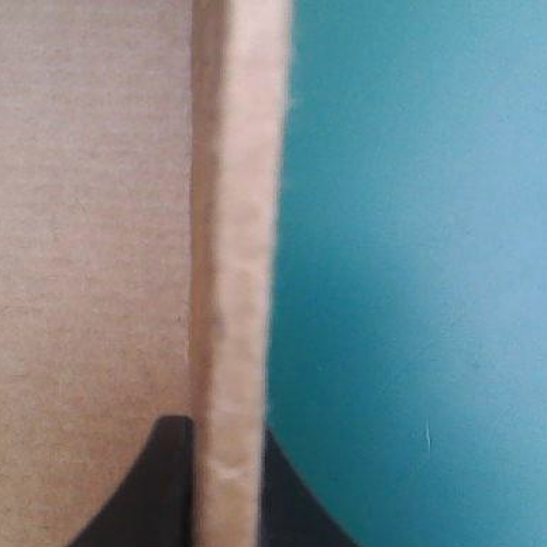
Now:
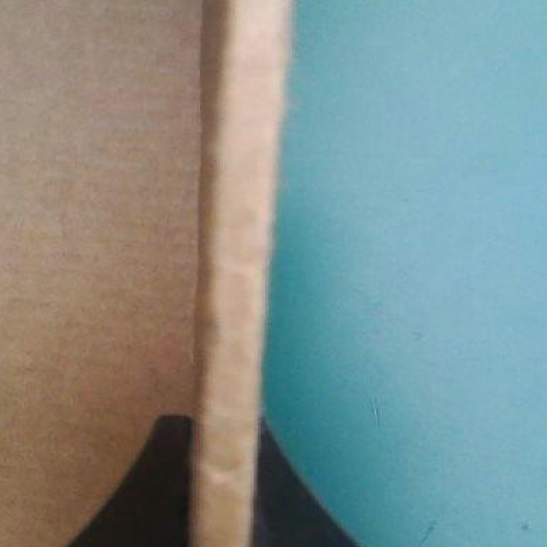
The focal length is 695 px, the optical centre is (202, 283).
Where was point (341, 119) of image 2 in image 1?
[400, 151]
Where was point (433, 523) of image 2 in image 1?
out of view
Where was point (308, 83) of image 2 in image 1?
[367, 118]
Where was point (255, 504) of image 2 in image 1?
on the gripper
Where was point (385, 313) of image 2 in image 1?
[440, 342]
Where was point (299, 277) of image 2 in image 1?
[354, 304]
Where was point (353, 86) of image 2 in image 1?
[412, 120]
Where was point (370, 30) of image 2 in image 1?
[430, 65]
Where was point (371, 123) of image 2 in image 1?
[429, 155]
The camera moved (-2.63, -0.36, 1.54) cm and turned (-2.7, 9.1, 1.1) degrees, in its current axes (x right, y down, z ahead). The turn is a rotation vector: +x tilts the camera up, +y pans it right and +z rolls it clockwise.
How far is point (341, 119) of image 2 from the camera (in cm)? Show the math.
Same point in image 1: (400, 151)
Lens distortion: small
Without the rotation = (400, 151) rotated by (2.7, -9.1, -1.1) degrees = (283, 119)
Shift in x = 283 - 341 = -58 px
Pixels from centre = 283 - 202 = 81 px
Depth = (focal length * move right - pixels from centre * move ahead) / shift = (695 * (-2.63) - 81 * 1.54) / (-58) = (-1827.85 - 124.74) / (-58) = -1952.59 / (-58) = 33.7 cm
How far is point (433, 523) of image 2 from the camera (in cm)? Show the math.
Same point in image 1: out of view, so can't triangulate
Estimated depth ~ 30.1 cm
